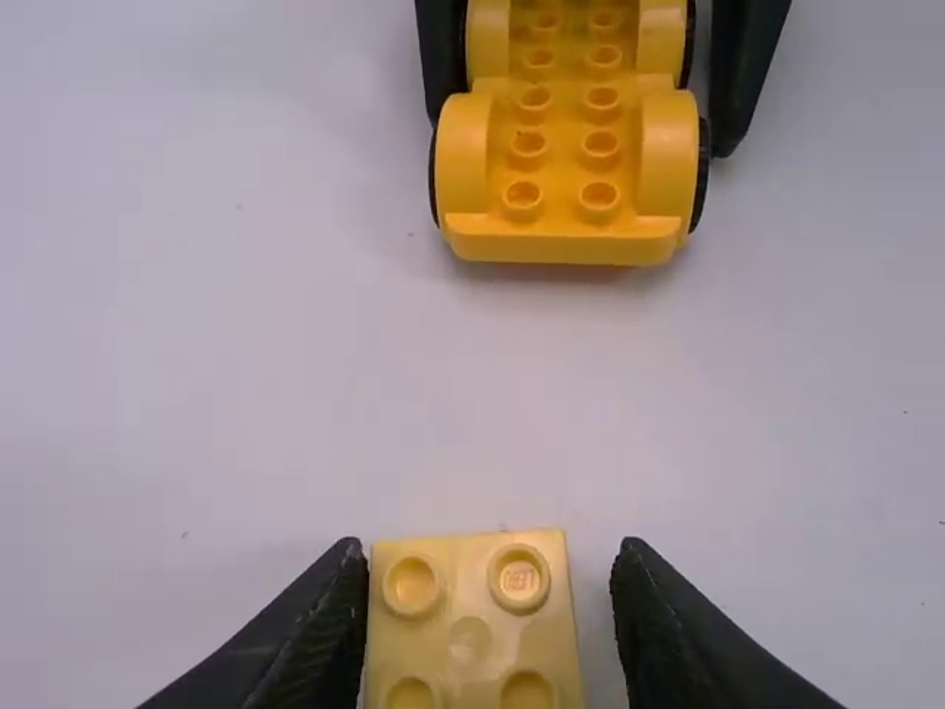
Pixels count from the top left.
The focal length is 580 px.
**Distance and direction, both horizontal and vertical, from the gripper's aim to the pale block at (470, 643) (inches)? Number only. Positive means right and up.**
-0.1, -0.1

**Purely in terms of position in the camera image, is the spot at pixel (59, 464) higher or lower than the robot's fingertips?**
higher

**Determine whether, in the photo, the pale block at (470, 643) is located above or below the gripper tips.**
below

